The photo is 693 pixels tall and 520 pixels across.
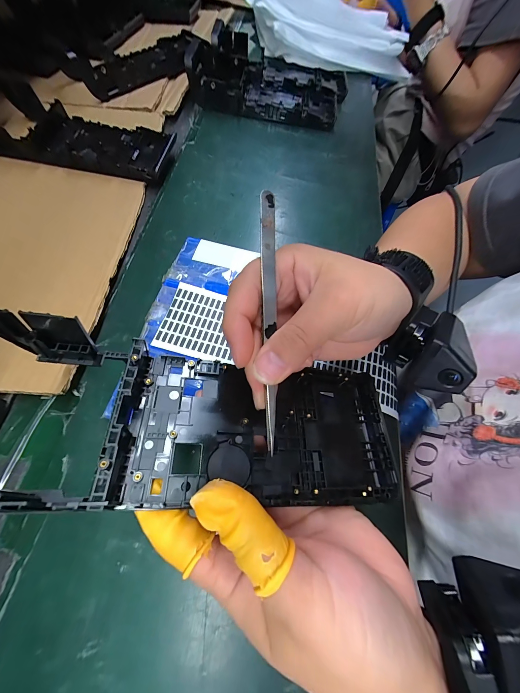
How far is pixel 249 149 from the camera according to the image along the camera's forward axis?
35.3 cm

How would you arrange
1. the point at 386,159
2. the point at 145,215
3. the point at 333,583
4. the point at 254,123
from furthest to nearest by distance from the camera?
the point at 386,159
the point at 254,123
the point at 145,215
the point at 333,583

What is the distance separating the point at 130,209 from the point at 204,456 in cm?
27.8

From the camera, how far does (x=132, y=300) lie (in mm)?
247

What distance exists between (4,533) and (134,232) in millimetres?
267

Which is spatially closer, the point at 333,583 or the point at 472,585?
the point at 333,583

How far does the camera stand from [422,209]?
24.9 centimetres

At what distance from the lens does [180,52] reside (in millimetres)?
391

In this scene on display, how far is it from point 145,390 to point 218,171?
0.312 m

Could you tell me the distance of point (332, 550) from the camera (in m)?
0.104

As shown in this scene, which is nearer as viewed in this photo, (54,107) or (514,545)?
(514,545)

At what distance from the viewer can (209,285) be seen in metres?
0.248

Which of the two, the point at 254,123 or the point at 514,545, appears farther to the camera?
the point at 254,123

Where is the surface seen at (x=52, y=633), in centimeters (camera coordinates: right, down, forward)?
(-12.1, 16.7, 15.3)

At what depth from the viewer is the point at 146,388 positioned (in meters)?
0.140

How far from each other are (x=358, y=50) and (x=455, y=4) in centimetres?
22.1

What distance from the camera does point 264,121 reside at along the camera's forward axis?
0.386m

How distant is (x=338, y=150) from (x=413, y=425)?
0.381 meters

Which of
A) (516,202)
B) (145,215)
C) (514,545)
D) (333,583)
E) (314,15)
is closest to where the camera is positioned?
(333,583)

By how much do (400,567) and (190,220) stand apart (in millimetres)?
326

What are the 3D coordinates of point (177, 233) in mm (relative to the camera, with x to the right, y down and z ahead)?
(-88, -121, 280)

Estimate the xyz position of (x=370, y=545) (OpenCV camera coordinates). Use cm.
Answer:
(5.2, 9.4, 12.4)

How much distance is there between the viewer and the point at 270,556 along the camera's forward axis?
93 millimetres
